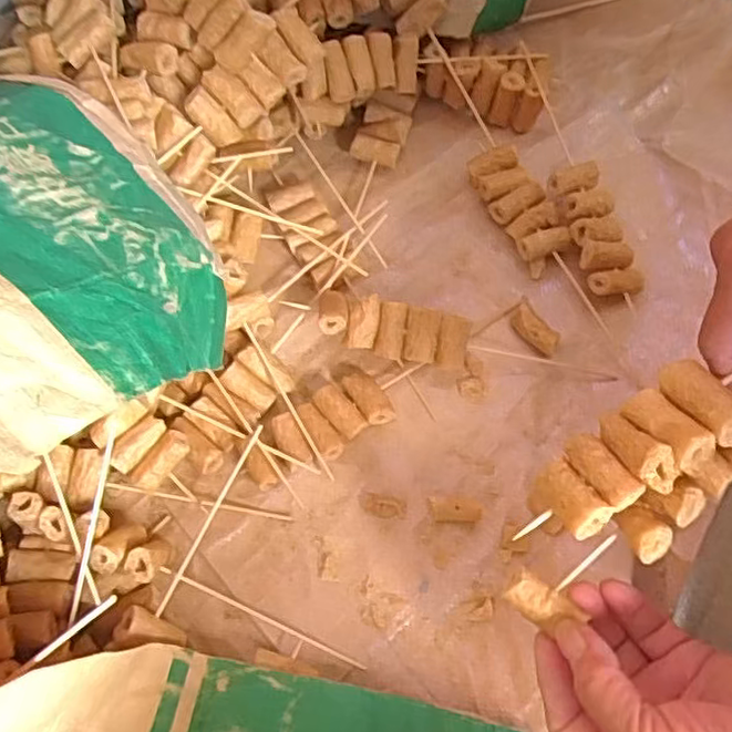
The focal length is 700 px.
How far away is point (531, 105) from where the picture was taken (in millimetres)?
550

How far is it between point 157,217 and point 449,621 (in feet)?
0.936

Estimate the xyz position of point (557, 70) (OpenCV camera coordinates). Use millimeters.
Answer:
(162, -250, 590)

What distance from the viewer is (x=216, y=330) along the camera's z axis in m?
0.361

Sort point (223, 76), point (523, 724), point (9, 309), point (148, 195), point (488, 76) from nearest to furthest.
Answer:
point (9, 309), point (148, 195), point (523, 724), point (223, 76), point (488, 76)

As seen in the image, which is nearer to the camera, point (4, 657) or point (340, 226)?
point (4, 657)

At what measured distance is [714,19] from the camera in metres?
0.589

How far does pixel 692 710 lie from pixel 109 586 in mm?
319

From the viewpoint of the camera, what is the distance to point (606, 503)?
291 mm

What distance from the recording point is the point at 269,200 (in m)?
0.531

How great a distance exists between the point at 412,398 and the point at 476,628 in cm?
15.2

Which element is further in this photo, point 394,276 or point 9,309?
point 394,276

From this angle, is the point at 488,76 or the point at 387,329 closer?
the point at 387,329

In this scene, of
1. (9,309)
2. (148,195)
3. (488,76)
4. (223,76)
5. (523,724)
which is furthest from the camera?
(488,76)

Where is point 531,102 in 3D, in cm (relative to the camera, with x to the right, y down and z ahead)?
(13.0, -20.7, 54.9)

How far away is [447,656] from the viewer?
0.415 meters

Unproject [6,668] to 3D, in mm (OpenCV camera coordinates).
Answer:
(-187, 157, 365)

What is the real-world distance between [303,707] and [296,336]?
24.3cm

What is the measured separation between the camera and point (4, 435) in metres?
0.222

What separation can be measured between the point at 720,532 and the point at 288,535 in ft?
0.825

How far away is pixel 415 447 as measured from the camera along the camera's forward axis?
0.468 meters

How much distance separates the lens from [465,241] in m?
0.530

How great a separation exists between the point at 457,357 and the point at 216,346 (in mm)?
180
